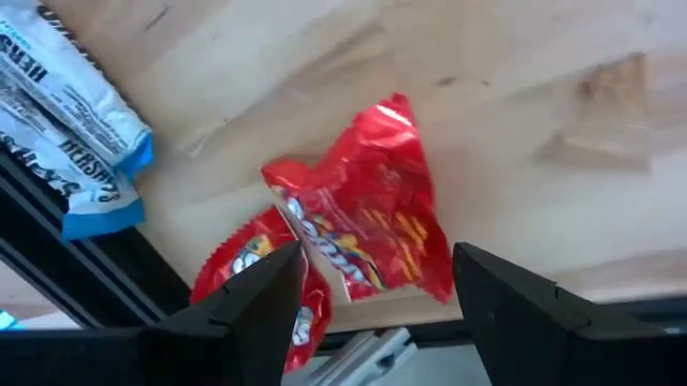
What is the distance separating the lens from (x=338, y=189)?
110 millimetres

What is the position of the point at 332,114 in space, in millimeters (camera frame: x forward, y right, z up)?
(122, -5, 29)

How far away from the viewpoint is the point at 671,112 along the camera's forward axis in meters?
0.099

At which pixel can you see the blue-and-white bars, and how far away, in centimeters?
(66, 128), 13.1 centimeters

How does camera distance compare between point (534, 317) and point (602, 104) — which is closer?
point (534, 317)

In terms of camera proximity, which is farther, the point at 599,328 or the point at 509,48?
the point at 509,48

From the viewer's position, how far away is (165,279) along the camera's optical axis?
188 mm

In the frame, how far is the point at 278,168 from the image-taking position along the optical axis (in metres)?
0.130

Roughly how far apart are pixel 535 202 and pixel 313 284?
0.334 feet

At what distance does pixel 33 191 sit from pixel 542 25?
19.8 cm

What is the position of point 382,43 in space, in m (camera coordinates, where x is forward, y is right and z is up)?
(0.105, 0.011, 0.047)

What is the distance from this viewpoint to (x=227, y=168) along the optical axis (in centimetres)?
14.5

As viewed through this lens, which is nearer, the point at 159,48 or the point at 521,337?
the point at 521,337

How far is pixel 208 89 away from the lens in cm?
12.6

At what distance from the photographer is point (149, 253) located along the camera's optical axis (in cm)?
18.3

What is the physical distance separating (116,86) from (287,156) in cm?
7.2

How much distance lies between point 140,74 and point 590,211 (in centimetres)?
17.2

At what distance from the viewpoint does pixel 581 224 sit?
0.125 m
